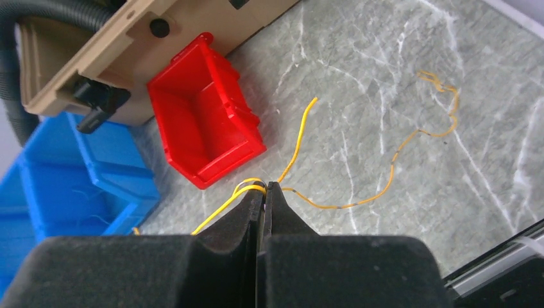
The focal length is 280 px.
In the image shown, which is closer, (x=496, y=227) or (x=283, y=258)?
(x=283, y=258)

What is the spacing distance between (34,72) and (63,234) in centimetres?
25.4

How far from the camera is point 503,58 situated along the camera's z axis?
0.961 ft

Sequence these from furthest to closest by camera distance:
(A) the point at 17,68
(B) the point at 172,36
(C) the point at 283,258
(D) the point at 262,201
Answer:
(A) the point at 17,68 → (B) the point at 172,36 → (D) the point at 262,201 → (C) the point at 283,258

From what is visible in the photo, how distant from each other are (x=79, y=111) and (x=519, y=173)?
0.563 m

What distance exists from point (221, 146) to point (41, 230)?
1.013 feet

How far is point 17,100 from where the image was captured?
504 mm

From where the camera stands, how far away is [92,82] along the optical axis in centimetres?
36.4

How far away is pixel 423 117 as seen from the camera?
31.8 cm

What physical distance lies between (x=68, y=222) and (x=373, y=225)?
1.584 ft

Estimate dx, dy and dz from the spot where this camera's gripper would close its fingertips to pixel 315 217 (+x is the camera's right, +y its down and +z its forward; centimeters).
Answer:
(5.4, 6.3, 20.5)

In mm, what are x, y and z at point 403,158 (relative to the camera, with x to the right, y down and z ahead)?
(146, 7, 320)

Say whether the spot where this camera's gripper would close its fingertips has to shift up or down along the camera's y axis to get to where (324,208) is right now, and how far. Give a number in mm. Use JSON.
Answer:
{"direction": "down", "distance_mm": 52}

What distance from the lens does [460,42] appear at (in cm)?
31.4

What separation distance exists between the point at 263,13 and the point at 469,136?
31.4 centimetres

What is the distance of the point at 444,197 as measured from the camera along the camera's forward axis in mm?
296

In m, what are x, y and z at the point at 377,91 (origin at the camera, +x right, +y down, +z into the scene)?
(0.126, -0.077, 0.347)

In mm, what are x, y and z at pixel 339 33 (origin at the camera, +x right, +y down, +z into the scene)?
(86, -164, 383)

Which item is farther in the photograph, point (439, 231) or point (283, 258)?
point (439, 231)

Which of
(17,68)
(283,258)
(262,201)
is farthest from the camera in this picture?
(17,68)

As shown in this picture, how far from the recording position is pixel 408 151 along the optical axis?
1.046 feet

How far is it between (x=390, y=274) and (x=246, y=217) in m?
0.068

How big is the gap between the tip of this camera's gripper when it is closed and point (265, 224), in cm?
6.1

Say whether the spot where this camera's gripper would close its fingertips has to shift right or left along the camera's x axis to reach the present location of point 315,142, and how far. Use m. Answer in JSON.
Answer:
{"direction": "right", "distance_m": 0.057}

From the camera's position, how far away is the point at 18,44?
0.467 metres

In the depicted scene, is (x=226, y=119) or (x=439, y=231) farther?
(x=226, y=119)

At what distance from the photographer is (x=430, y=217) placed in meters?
0.298
